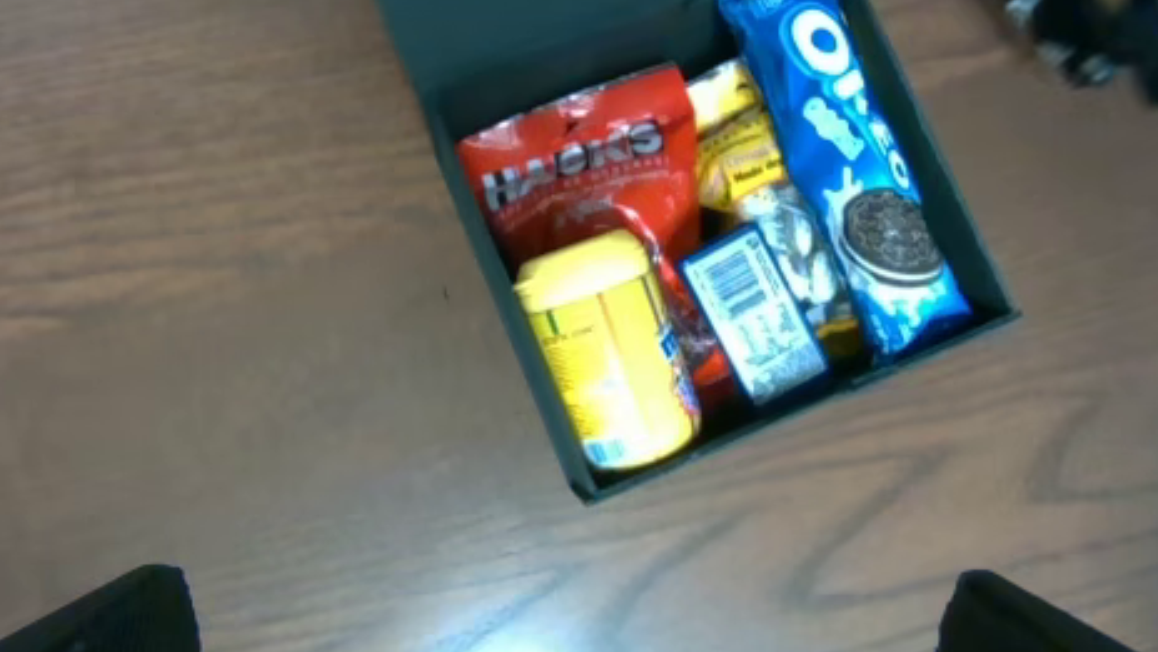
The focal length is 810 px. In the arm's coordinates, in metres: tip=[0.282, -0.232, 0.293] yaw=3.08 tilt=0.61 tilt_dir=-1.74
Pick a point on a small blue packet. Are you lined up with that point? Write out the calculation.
Small blue packet: at (849, 176)
Going straight down, the gripper lands at: (507, 488)
Offset right in the picture ≈ 0.138 m
Offset up in the picture ≈ 0.134 m
Picture right, in the arm's axes = (cos(yaw), sin(yaw)) = (cos(3.08), sin(3.08)) = (-0.998, 0.062)
Picture up, in the arm's axes = (-sin(yaw), cos(yaw)) = (-0.062, -0.998)
Move = offset right · picture right + offset up · picture up = 0.138 · (-0.998, 0.062) + 0.134 · (-0.062, -0.998) = (-0.146, -0.125) m
New position = tip + move = (0.282, -0.232) + (-0.146, -0.125) = (0.136, -0.357) m
Length of the move = √((-0.146)² + (-0.125)²) = 0.192 m
Lined up (within 0.02 m)? 0.192 ≥ 0.02, so no
